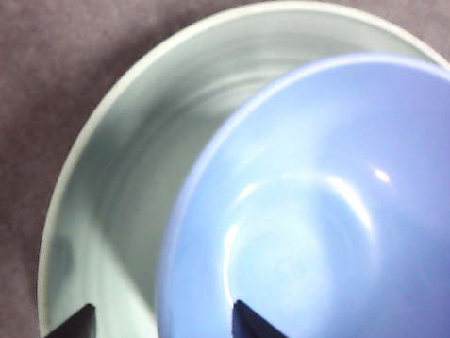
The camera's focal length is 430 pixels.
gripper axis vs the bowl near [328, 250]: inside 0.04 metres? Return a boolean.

false

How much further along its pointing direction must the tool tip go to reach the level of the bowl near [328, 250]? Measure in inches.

2.1 inches

